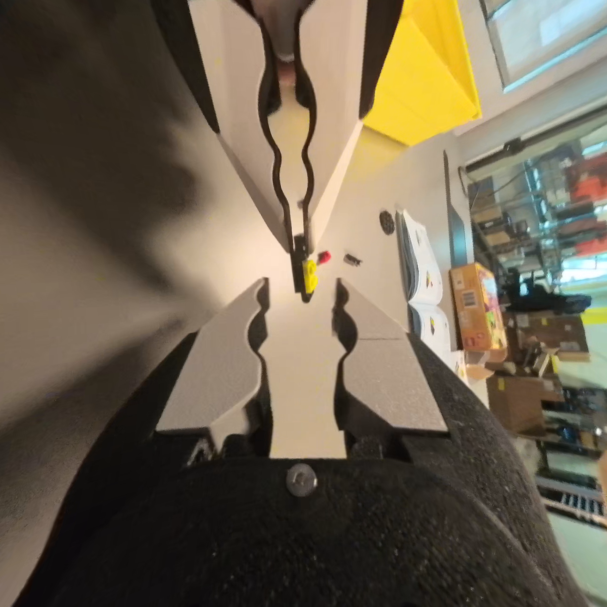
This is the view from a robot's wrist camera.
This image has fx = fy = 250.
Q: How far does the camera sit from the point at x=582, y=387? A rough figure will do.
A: 4.8 m
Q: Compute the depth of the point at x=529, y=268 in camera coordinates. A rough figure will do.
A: 4.5 m
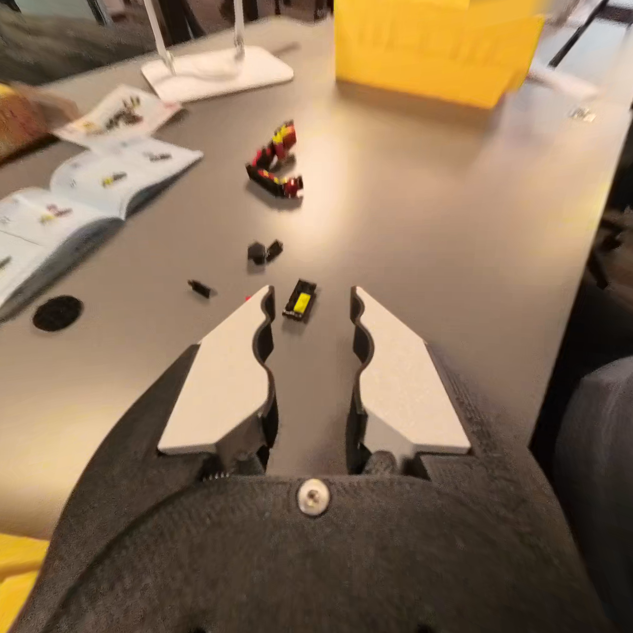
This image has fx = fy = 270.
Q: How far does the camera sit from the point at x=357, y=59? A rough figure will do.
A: 0.4 m
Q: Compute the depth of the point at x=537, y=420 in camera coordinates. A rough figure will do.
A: 0.2 m
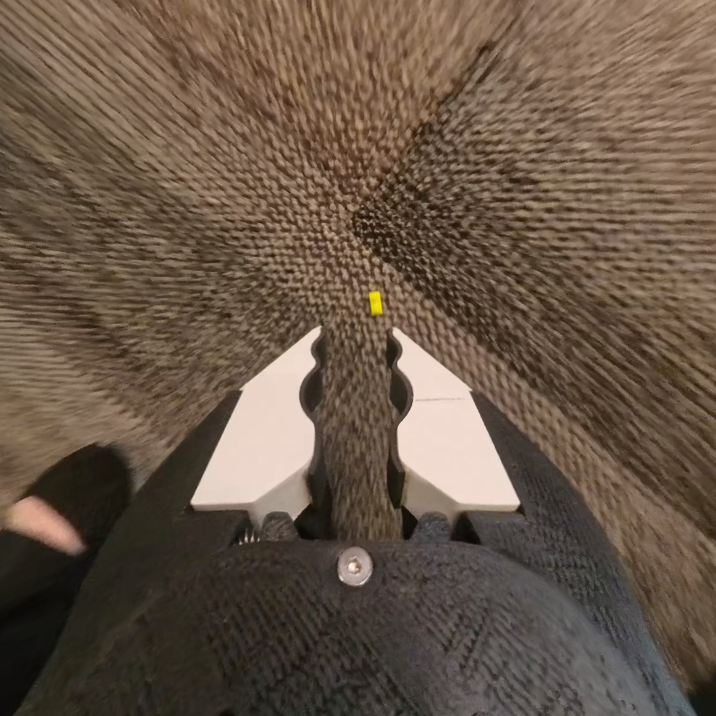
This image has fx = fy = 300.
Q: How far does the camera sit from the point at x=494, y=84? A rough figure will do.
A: 0.2 m
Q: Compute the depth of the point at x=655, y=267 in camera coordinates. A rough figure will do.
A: 0.2 m
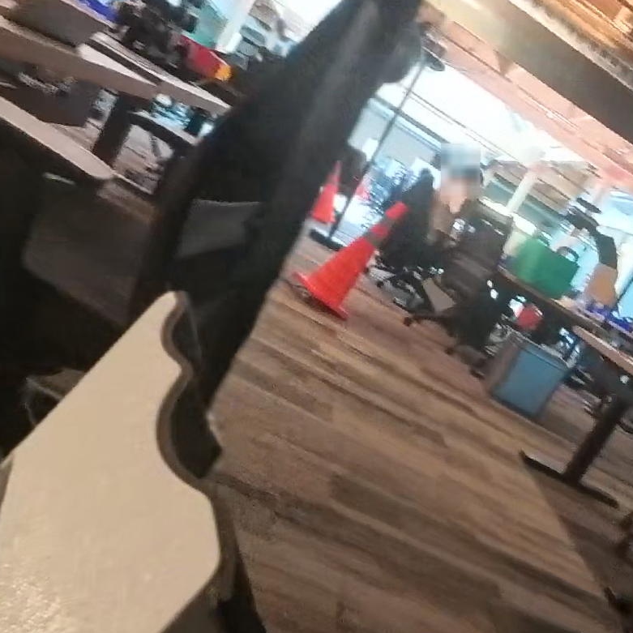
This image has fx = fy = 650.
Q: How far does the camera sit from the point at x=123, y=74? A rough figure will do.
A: 1.3 m
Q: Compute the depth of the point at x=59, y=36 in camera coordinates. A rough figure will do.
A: 1.2 m
